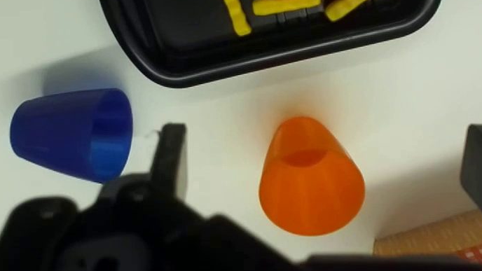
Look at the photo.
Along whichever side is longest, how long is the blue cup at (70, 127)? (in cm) The actual length of the blue cup at (70, 127) is close to 9.8 centimetres.
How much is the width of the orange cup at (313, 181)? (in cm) To fit around the orange cup at (313, 181), the fingers should spread 7.7 centimetres.
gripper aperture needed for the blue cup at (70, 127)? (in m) To grasp the blue cup at (70, 127), the gripper must open about 0.066 metres.
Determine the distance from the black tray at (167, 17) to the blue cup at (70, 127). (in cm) distance from the black tray at (167, 17) to the blue cup at (70, 127) is roughly 11.5 centimetres
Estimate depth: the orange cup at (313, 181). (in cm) From the lens, the orange cup at (313, 181) is about 39.5 centimetres away.
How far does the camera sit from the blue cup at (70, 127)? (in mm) The estimated depth of the blue cup at (70, 127) from the camera is 390 millimetres.
